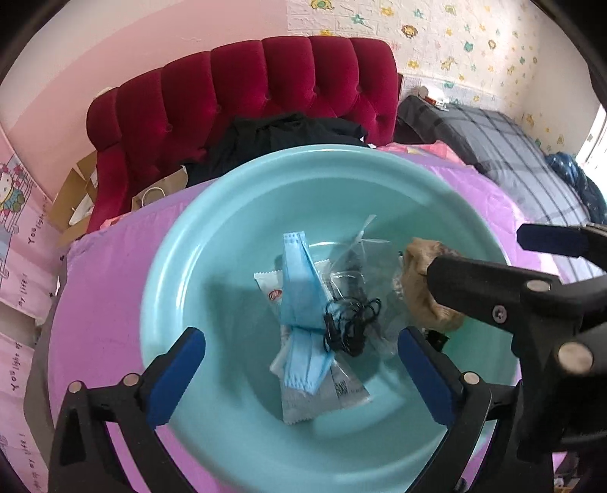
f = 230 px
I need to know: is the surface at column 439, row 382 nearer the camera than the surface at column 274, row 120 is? Yep.
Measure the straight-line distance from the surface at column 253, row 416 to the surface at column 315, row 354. 7.1 cm.
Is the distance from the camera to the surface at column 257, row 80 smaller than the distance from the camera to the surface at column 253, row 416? Nope.
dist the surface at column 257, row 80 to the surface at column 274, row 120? 22.4 cm.
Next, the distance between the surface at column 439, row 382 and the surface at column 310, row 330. 10.6 cm.
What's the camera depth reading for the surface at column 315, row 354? 14.8 cm.
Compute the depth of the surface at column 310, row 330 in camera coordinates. 16.2 cm.
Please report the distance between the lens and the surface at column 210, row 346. 16.2 cm.
